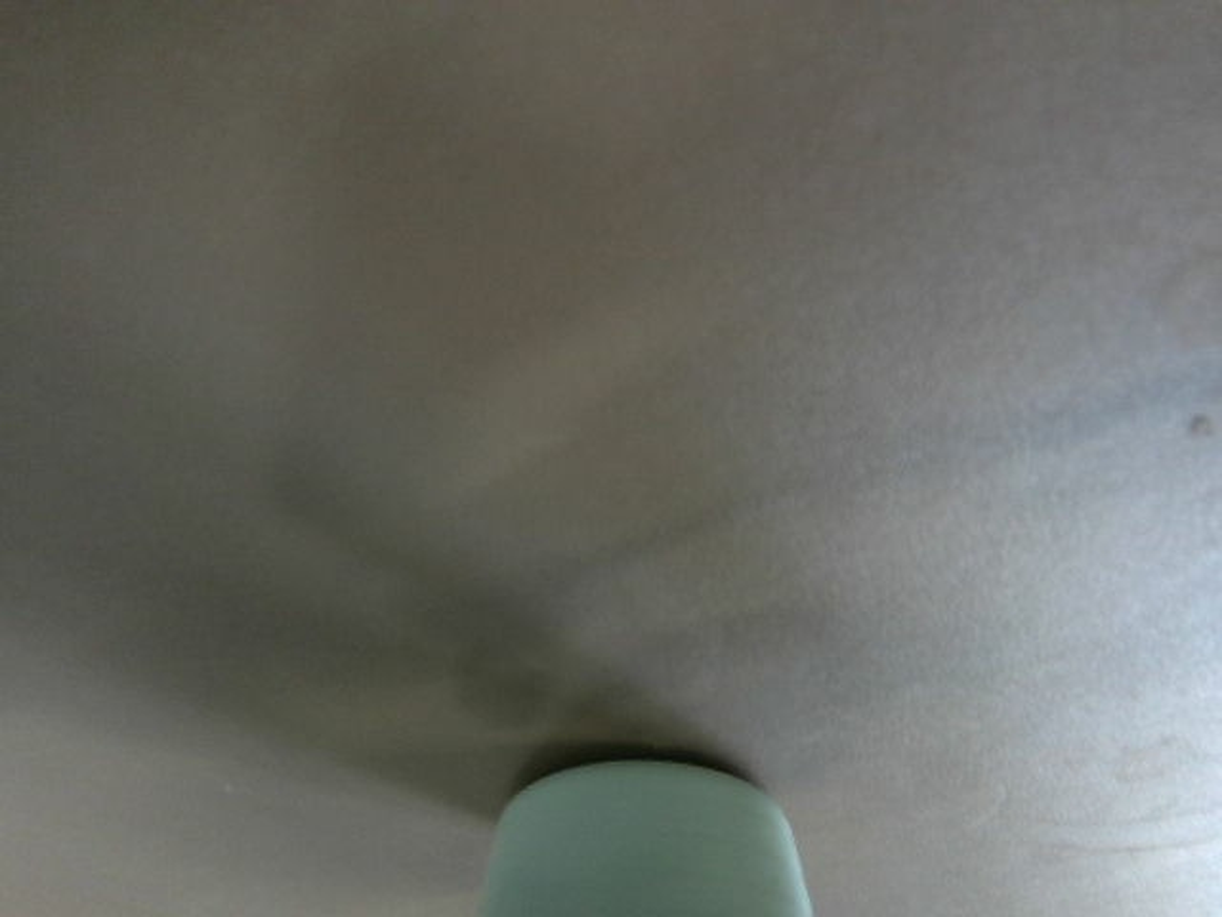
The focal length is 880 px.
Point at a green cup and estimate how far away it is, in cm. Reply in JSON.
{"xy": [621, 839], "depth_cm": 14.6}
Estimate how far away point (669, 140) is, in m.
0.077
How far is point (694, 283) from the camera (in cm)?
8.7
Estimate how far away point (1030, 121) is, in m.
0.074
